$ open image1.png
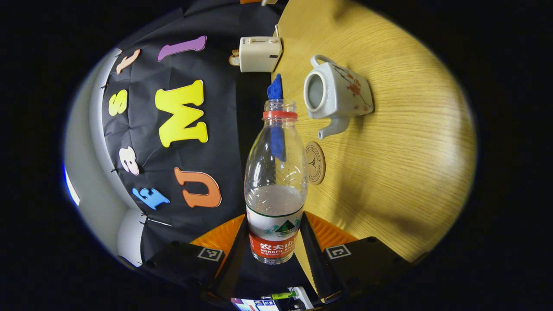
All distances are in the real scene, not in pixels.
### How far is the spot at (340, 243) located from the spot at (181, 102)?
80.2 cm

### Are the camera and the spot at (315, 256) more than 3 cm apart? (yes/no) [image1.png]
Yes

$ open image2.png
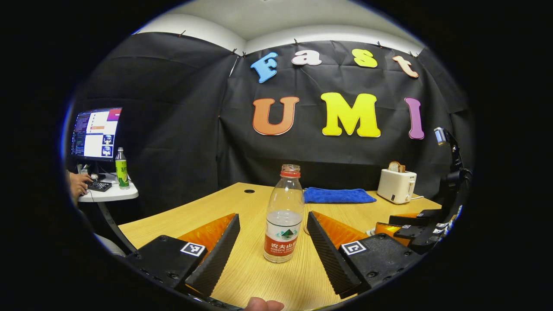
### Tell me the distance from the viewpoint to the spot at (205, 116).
77.0 cm

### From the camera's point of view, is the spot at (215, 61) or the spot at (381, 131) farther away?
The spot at (215, 61)

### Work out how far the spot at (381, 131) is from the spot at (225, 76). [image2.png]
118.4 cm

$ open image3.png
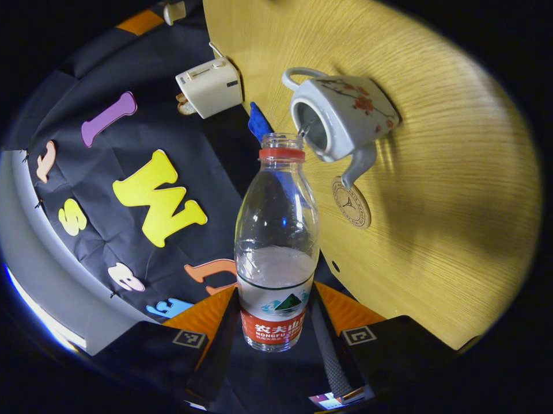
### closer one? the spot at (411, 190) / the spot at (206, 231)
The spot at (411, 190)

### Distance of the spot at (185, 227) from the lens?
65.1 cm

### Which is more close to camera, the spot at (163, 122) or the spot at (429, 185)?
The spot at (429, 185)

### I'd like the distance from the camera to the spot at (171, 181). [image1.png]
66.9 cm

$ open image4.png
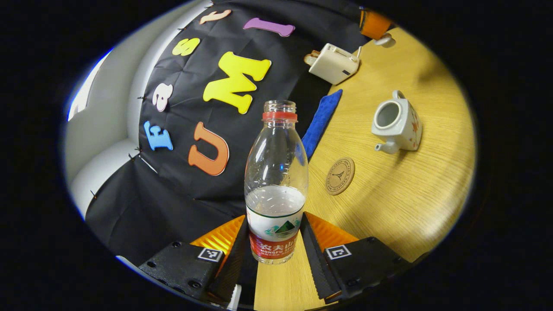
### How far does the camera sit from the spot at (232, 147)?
69.6 cm

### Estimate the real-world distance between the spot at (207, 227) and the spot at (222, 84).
92.1 cm

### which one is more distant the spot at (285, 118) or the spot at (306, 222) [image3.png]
The spot at (285, 118)

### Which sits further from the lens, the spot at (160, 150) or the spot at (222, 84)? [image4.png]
The spot at (160, 150)

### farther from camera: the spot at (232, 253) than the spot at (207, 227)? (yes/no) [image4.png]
No

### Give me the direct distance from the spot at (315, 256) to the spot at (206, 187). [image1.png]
76.9 cm

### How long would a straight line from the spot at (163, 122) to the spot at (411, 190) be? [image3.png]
75.8 cm

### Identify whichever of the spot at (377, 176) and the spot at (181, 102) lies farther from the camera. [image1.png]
The spot at (181, 102)

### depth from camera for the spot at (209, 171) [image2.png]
81.4 cm

